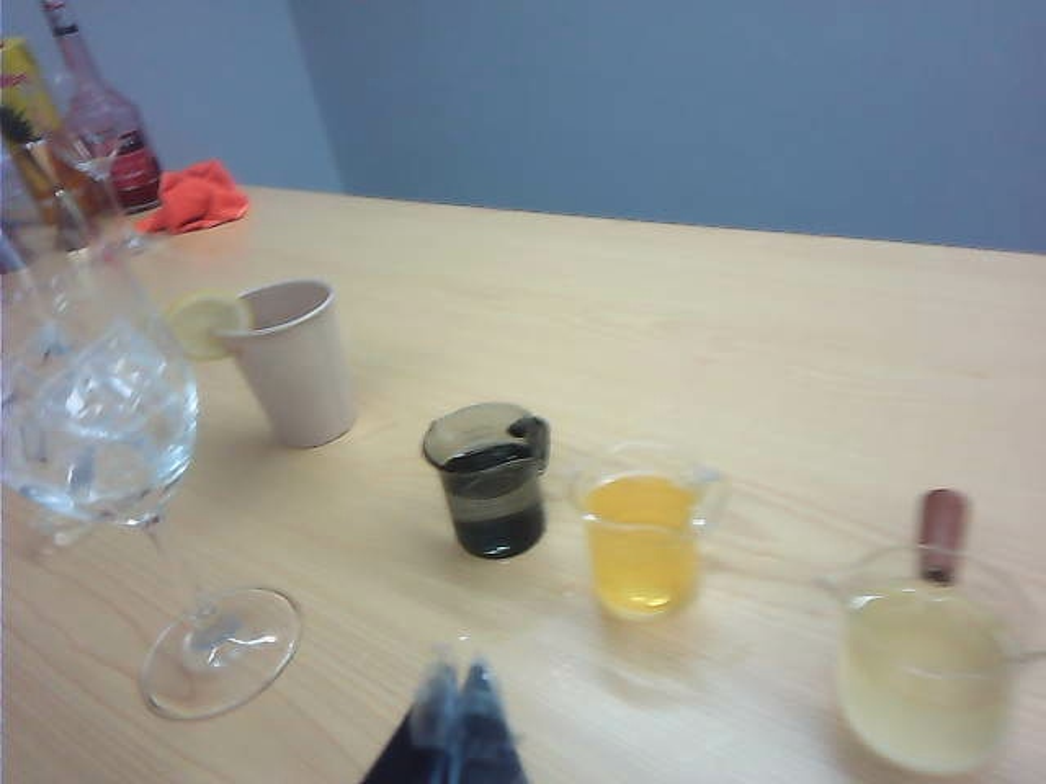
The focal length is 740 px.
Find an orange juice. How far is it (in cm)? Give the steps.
Location: (641, 539)
Edges: (640, 474), (640, 616)
Span in pixels = 616 - 474 = 142 px
True span ≈ 6.4 cm
Depth = focal length * true span / span in pixels = 740 * 6.4 / 142 = 33.4 cm
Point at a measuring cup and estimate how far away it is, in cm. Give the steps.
Location: (648, 498)
Edges: (579, 509), (697, 548)
Span in pixels = sqrt((697 - 579)^2 + (548 - 509)^2) = 124 px
True span ≈ 5.4 cm
Depth = focal length * true span / span in pixels = 740 * 5.4 / 124 = 32.2 cm
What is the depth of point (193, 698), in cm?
33.3
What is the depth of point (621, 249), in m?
0.702
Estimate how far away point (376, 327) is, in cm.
63.1
